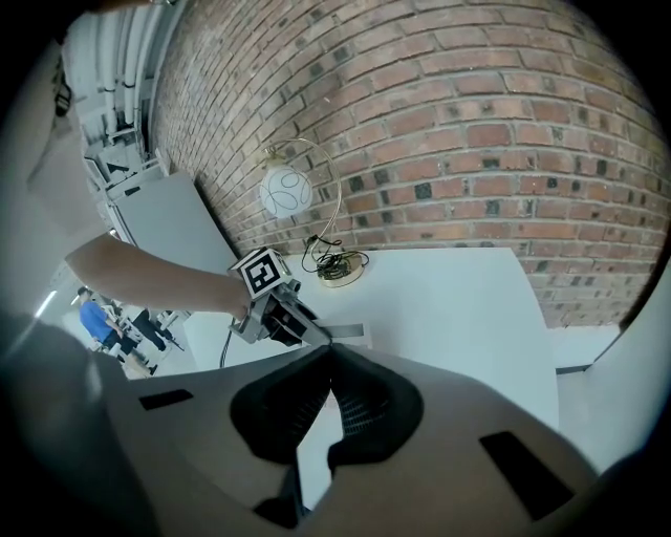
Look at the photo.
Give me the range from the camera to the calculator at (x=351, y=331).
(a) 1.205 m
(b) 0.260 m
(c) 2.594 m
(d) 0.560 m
b

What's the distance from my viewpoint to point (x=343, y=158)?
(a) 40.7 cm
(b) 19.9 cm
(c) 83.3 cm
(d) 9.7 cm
a

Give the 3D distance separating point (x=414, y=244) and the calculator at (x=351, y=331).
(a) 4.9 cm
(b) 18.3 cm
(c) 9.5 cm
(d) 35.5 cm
d

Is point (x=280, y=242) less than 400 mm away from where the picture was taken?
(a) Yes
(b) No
b

